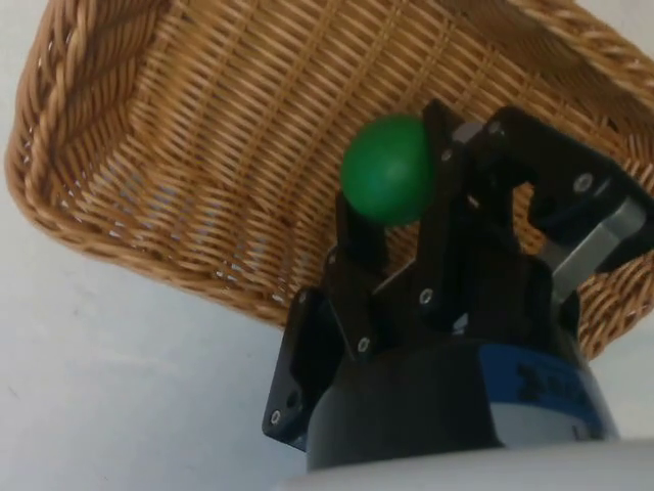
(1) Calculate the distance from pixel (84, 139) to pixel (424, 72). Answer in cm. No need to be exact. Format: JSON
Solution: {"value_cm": 15}
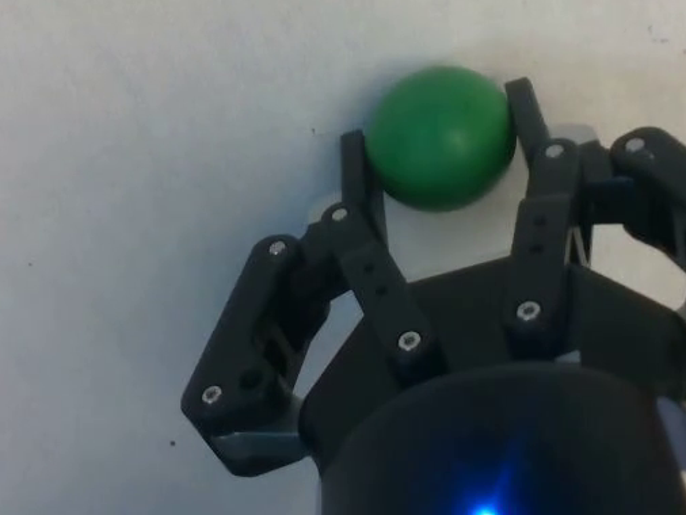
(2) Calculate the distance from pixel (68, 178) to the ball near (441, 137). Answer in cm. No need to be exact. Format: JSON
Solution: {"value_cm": 13}
